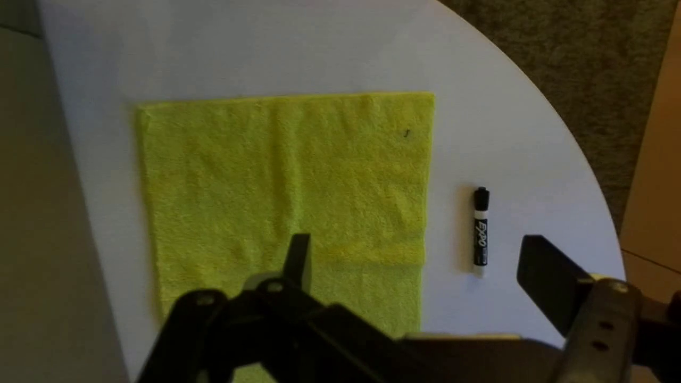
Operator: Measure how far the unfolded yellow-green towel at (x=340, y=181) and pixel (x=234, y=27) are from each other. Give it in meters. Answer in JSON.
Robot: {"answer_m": 0.194}
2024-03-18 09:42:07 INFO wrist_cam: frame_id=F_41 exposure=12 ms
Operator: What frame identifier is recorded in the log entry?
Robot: F_41
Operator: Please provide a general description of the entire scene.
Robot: A yellow-green towel lies spread out on a pale table with a curved edge, and a black and white Expo marker rests to its right. Dark gripper parts extend into the lower portion of the view. Beyond the table, a brownish carpet and an orange-brown surface are visible on the right.
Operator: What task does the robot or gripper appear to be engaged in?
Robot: The gripper appears to be positioned over a table to handle the items on it, possibly to fold or move the yellow-green towel.
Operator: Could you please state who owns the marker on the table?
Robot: The owner of the marker cannot be determined from the photo.
